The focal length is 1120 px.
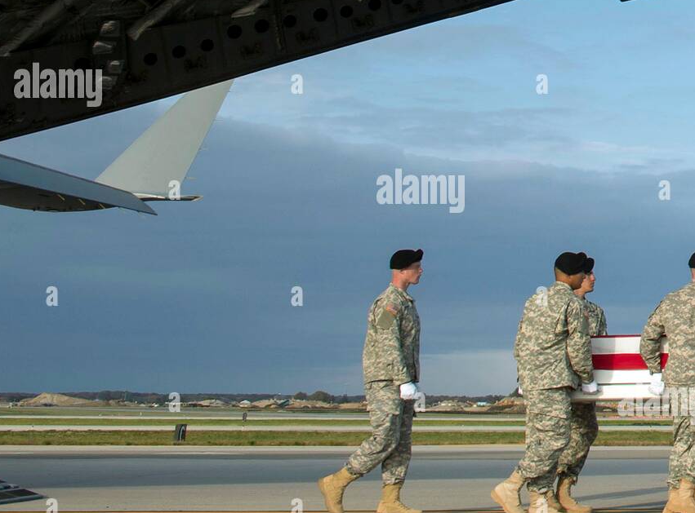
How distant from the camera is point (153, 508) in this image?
10599 millimetres

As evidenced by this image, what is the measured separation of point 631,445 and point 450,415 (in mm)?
46973

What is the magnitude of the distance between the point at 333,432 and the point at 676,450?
1007 inches

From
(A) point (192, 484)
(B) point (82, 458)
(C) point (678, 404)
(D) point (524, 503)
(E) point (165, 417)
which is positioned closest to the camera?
(C) point (678, 404)

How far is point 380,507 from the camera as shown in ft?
30.7

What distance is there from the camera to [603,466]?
16.0m

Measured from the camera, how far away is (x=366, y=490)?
506 inches

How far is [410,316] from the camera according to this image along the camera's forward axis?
947 centimetres

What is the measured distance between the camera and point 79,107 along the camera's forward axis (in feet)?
38.5

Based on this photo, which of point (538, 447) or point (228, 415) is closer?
point (538, 447)

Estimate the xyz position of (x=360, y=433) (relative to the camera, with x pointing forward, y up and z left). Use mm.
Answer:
(32868, -5175, -392)

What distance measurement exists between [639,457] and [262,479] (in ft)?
24.4

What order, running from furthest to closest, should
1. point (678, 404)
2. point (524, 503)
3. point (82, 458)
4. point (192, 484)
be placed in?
point (82, 458) → point (192, 484) → point (524, 503) → point (678, 404)

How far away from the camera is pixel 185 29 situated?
11564 mm

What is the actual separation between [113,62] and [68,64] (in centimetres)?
45

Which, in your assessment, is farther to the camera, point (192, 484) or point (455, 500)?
point (192, 484)

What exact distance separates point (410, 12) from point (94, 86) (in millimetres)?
3350

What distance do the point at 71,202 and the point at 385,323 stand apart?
13681mm

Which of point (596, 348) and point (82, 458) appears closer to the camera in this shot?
point (596, 348)

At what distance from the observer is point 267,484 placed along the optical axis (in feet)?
45.0

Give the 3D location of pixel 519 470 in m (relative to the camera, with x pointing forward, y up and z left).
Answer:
(8.83, -1.69, -1.36)

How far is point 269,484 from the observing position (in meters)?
13.7

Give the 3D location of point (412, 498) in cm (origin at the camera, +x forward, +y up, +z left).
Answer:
(1135, -245, -66)
